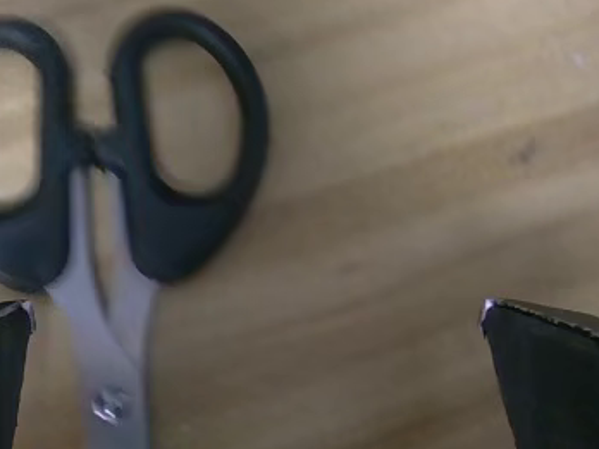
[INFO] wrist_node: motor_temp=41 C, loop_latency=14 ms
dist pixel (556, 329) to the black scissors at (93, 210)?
Approximately 7.4 centimeters.
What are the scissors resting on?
The scissors are lying on a wooden surface.
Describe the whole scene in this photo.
A pair of scissors with dark handles and metal blades lies on a light brown wooden surface, at the left of the view. The dark tips of a gripper poke in at the lower left and lower right edges. The picture is somewhat blurry, and the rest of the surface is mostly bare.
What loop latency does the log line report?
The log line reports a loop latency of 14 ms.
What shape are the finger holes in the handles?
Rounded, elongated ovals
